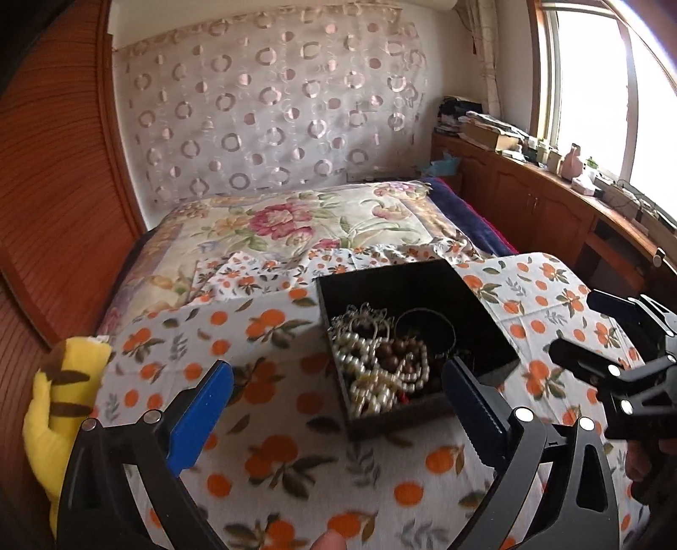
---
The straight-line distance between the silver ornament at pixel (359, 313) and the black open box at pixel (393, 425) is 4.4 in.
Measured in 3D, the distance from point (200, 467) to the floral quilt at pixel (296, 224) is 36.8 in.
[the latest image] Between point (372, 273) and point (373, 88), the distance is 77.2 in.
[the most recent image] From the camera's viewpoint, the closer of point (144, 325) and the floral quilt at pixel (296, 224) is point (144, 325).
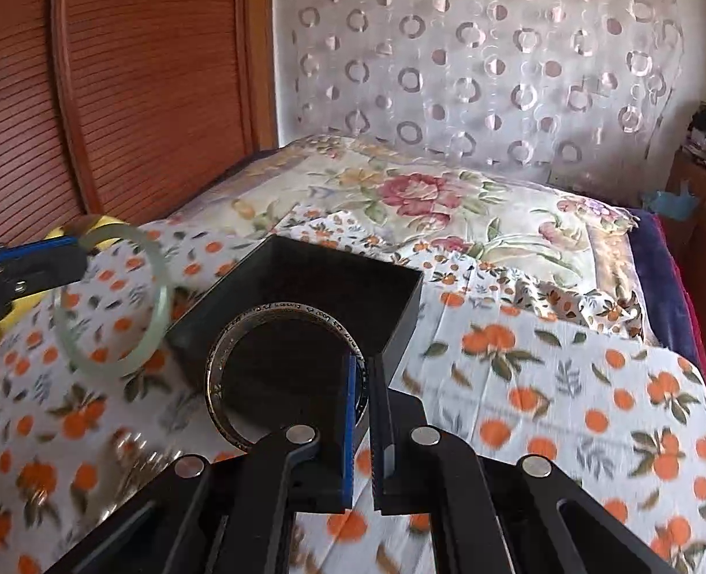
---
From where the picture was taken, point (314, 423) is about 3.4 in away.
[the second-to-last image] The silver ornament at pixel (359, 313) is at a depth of 9.6 in.
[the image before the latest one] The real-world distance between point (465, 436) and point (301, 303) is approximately 8.2 in.
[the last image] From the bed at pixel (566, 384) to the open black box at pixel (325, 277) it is 8.1 in.
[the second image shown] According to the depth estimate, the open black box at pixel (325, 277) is 10.9 in from the camera.
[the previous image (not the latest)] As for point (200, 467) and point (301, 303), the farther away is point (301, 303).
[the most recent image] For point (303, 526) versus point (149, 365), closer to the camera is point (303, 526).
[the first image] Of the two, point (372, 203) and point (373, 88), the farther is point (373, 88).
